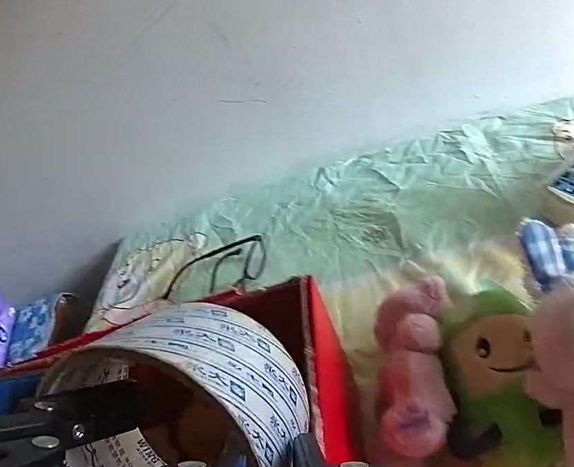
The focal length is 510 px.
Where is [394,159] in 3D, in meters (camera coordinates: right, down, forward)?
(0.142, -0.101, 0.675)

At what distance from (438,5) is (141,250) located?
0.53m

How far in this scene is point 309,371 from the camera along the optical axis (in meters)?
0.27

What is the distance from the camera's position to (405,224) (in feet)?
1.84

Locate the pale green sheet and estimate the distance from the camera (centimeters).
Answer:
[409, 199], 59.3 centimeters

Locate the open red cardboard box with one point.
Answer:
[327,365]

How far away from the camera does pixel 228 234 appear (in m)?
0.68

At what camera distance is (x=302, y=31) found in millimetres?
624

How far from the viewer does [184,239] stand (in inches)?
27.84

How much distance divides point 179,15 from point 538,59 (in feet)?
1.57

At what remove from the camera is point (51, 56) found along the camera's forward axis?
2.050 ft

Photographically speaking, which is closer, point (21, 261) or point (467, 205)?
point (467, 205)

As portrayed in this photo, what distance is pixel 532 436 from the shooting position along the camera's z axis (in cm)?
27.4

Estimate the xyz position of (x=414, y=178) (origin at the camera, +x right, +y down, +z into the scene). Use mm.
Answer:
(157, -71, 624)

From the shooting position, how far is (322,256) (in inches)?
22.54

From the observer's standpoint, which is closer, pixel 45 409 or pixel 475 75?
pixel 45 409

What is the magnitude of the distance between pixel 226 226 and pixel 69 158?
0.27 meters

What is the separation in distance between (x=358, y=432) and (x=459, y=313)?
11.1 centimetres

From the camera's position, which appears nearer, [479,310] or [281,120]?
[479,310]
